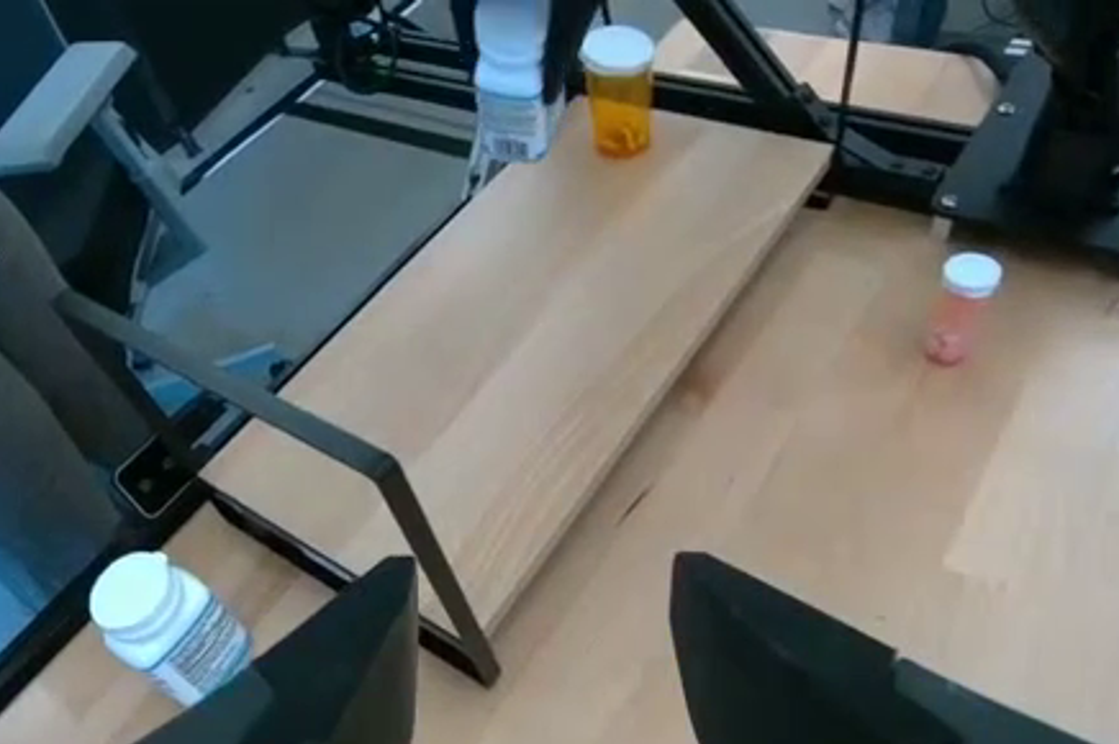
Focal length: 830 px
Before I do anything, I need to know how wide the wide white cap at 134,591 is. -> Roughly 0.040 meters.
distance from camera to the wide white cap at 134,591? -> Maybe 0.380 meters.
